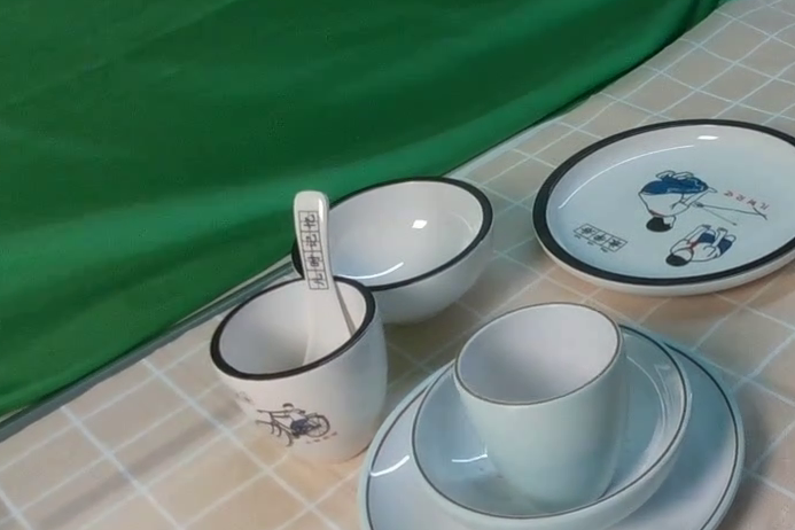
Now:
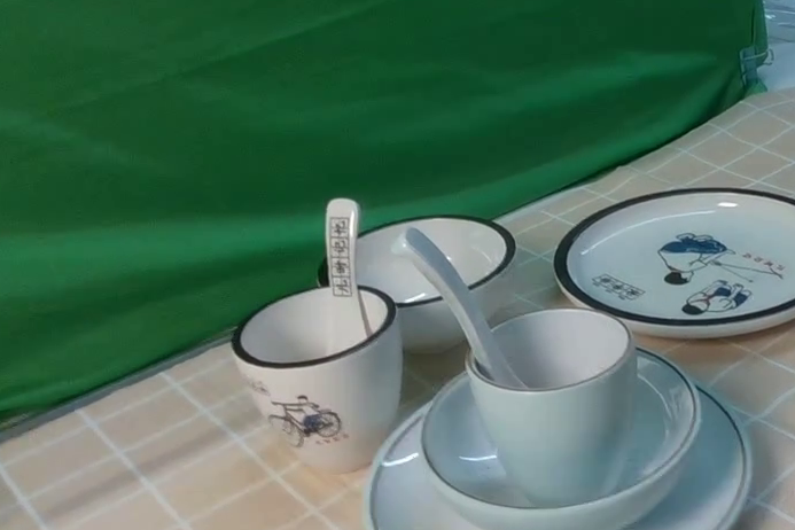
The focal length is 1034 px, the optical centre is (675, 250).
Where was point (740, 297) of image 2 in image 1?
[724, 243]
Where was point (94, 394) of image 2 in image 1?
[78, 387]
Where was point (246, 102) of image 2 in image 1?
[194, 73]
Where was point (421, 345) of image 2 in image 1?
[403, 319]
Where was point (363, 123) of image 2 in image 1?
[320, 80]
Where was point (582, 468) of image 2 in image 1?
[578, 470]
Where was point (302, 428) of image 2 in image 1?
[290, 431]
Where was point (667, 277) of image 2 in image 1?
[649, 223]
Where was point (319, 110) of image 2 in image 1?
[273, 72]
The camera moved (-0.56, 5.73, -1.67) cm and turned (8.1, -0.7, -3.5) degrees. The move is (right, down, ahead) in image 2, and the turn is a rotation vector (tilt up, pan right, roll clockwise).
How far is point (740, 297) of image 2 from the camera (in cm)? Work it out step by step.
In image 1: (724, 243)
Lens distortion: small
Corrected for the turn = (724, 243) rotated by (-8.1, 0.7, 3.5) degrees = (733, 393)
Disparity in y = 393 - 297 = 96 px
Pixels from centre = 393 - 250 = 143 px
Depth = (focal length * move down - pixels from centre * move ahead) / disparity = (1034 * 5.73 - 143 * (-1.67)) / 96 = (5924.82 - (-238.81)) / 96 = 6163.63 / 96 = 64.2 cm
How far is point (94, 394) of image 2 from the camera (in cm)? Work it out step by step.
In image 1: (78, 387)
Lens distortion: small
Corrected for the turn = (78, 387) rotated by (-8.1, 0.7, 3.5) degrees = (67, 500)
Disparity in y = 500 - 394 = 106 px
Pixels from centre = 500 - 250 = 250 px
Depth = (focal length * move down - pixels from centre * move ahead) / disparity = (1034 * 5.73 - 250 * (-1.67)) / 106 = (5924.82 - (-417.5)) / 106 = 6342.32 / 106 = 59.8 cm
